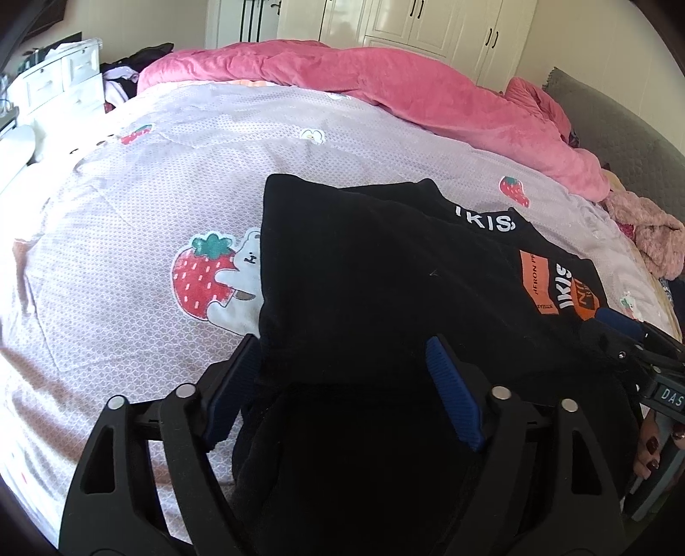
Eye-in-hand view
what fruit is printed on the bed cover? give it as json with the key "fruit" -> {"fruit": "strawberry"}
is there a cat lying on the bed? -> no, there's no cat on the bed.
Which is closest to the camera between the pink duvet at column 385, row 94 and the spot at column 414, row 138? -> the spot at column 414, row 138
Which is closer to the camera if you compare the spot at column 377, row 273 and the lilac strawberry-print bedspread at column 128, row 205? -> the spot at column 377, row 273
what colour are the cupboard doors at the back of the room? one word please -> white
